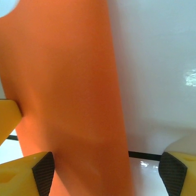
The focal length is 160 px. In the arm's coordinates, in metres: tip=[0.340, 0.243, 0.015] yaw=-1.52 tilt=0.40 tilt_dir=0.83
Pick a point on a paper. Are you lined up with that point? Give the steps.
Paper: pixel (64, 81)
Spot straight below the gripper: (108, 159)
Error right in the picture ≈ -0.022 m
Error up in the picture ≈ 0.044 m
Picture right, in the arm's axes = (cos(yaw), sin(yaw)) = (cos(-1.52), sin(-1.52)) = (0.051, -0.999)
Picture up, in the arm's axes = (-sin(yaw), cos(yaw)) = (0.999, 0.051)
Move = error right × picture right + error up × picture up = -0.022 × (0.051, -0.999) + 0.044 × (0.999, 0.051) = (0.043, 0.024) m
Goal = tip + move = (0.340, 0.243) + (0.043, 0.024) = (0.383, 0.267) m
Distance to move = √(0.043² + 0.024²) = 0.049 m
Lined up (within 0.02 m)? 0.049 ≥ 0.02, so no
